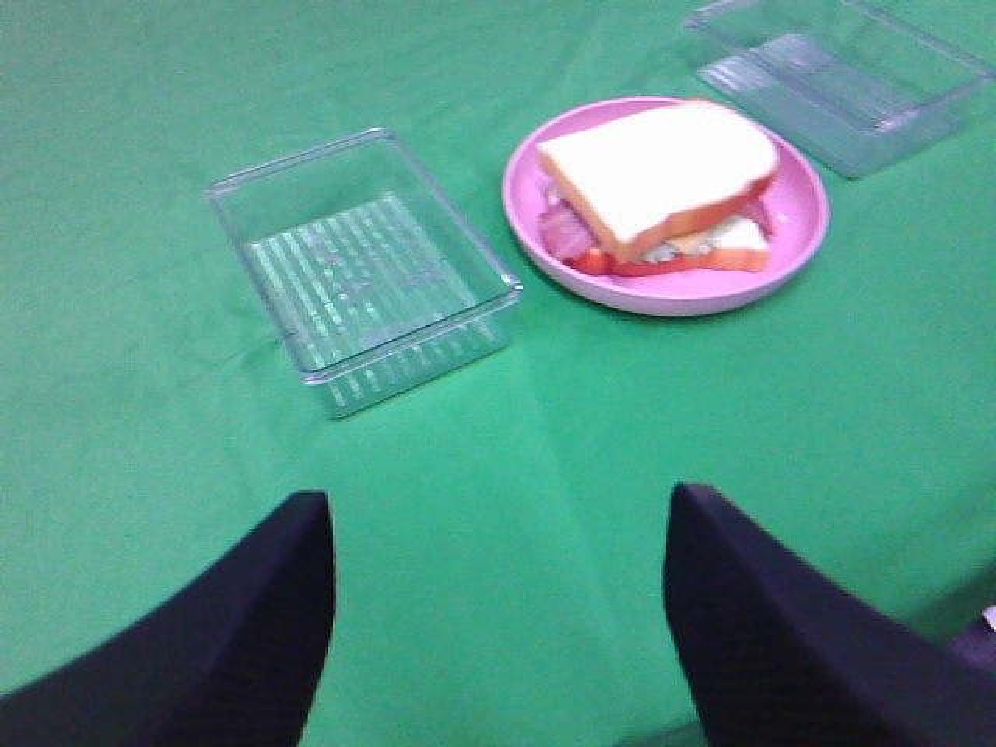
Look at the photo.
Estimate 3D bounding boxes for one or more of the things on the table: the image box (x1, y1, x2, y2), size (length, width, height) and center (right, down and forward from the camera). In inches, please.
- clear plastic container: [205, 128, 521, 417]; [7.5, 5.2, 1.9]; [-3.4, -2.8, 19.2] in

